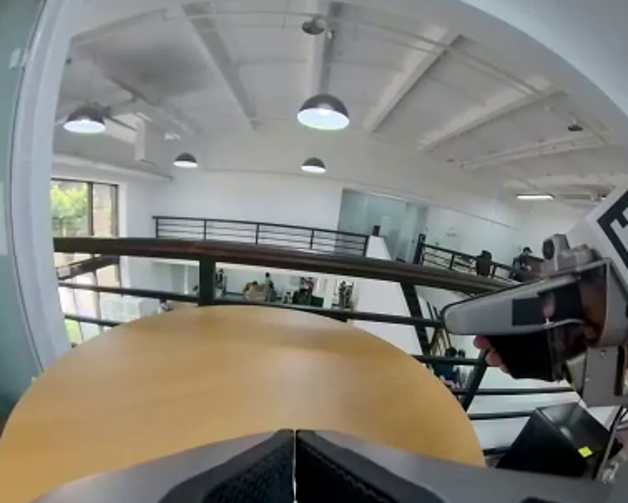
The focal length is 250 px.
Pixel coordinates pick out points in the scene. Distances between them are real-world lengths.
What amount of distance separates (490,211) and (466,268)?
2665 mm

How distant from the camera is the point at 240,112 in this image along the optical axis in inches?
190.75

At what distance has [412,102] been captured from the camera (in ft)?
14.34

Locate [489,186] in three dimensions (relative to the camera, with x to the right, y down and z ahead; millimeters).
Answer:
(4970, -2018, 6594)

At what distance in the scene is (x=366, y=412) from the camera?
411mm

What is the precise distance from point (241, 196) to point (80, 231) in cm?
381.5

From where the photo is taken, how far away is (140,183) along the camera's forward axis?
5.55 meters

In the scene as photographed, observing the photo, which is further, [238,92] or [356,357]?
[238,92]

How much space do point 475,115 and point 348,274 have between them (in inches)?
190.06

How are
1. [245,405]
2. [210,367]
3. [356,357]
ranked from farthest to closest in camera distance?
[356,357] → [210,367] → [245,405]

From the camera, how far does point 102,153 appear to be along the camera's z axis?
3.85 m

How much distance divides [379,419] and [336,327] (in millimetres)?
407

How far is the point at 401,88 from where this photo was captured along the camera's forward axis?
3799mm

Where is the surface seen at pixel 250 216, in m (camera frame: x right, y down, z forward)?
(-1.624, -0.930, 6.391)

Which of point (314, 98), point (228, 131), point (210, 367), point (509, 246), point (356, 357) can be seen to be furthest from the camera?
point (509, 246)

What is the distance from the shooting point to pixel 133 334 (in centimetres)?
56.1

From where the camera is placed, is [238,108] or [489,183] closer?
[238,108]

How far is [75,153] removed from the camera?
10.364ft

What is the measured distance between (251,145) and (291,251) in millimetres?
6037

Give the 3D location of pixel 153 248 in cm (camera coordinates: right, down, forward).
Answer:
(-61.0, -3.4, 86.0)

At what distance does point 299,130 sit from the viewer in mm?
6119

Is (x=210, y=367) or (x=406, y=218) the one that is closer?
(x=210, y=367)

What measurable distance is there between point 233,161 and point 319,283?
12.233ft
